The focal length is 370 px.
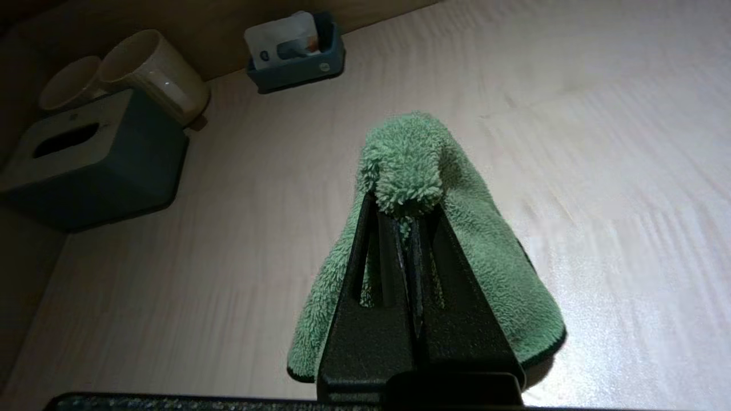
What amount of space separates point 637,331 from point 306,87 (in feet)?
1.34

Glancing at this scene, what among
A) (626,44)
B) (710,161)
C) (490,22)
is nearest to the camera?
(710,161)

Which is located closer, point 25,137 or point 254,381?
point 254,381

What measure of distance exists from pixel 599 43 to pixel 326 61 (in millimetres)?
284

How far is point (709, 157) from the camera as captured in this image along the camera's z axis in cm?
27.4

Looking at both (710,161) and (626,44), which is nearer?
(710,161)

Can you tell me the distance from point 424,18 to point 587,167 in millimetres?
278

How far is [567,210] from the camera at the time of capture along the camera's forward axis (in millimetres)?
287

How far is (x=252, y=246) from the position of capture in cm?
36.2

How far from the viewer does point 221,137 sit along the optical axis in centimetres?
46.2

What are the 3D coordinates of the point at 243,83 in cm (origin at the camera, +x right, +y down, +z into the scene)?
(-16.9, -17.5, 50.6)

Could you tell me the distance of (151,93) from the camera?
0.42 meters

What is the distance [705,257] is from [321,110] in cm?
36.5

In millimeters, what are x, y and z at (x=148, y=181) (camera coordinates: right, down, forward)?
(-236, -31, 399)

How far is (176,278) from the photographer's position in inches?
14.61

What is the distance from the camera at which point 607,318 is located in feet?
0.80

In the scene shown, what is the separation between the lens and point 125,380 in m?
0.33
